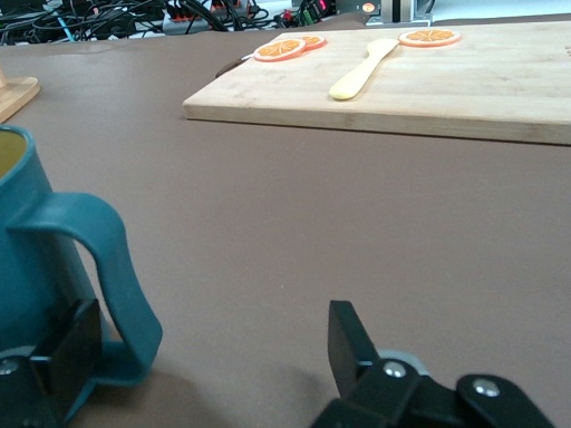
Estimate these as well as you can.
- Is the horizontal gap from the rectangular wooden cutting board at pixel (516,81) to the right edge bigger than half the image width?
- no
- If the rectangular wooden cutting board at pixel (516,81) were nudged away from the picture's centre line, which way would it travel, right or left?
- right
